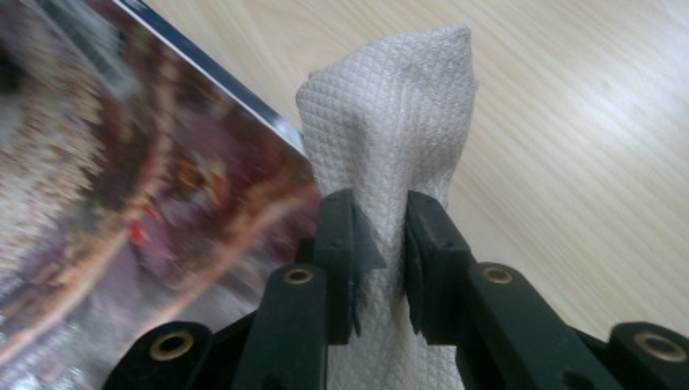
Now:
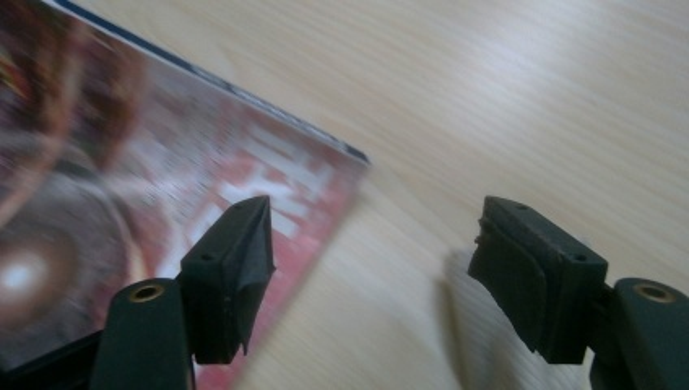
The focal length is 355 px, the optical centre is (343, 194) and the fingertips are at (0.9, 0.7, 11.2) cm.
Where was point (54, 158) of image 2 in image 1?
[224, 271]
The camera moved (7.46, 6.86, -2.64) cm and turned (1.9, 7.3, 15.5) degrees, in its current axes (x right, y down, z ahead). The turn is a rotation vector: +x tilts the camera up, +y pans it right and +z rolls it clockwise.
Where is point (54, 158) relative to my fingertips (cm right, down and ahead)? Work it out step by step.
Same point in image 1: (224, 271)
Lens distortion: small
Corrected for the turn = (224, 271) rotated by (-1.9, -7.3, -15.5) degrees = (199, 325)
Parallax in y = 325 − 158 = 167 px
Pixels from centre = 325 − 194 = 131 px
Depth = (focal length × move down − pixels from centre × move ahead) ÷ parallax = (355 × 6.86 − 131 × (-2.64)) ÷ 167 = (2435.3 − (-345.84)) ÷ 167 = 2781.14 ÷ 167 = 16.7 cm
Right of the camera ≈ -13.8 cm
Down from the camera ≈ -1.7 cm
From the fingertips = (right, down, depth) − fingertips = (-13.8, -1.7, 16.7) − (0.9, 0.7, 11.2) = (-14.7, -2.4, 5.5) cm
Between the fingers? no
